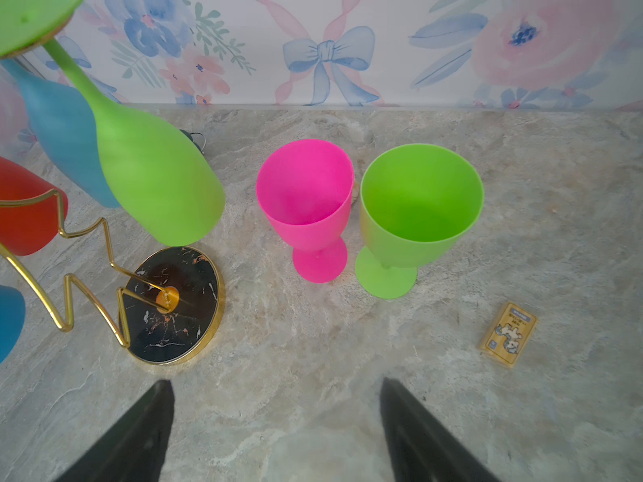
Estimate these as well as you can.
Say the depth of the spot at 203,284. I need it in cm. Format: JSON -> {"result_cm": 34.9}
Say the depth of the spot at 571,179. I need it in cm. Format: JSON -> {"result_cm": 40.3}
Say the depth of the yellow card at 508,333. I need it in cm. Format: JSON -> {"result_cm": 31.9}
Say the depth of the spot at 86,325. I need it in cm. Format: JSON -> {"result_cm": 35.4}
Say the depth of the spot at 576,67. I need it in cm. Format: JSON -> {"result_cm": 42.2}
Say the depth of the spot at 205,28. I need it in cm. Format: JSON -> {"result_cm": 41.9}
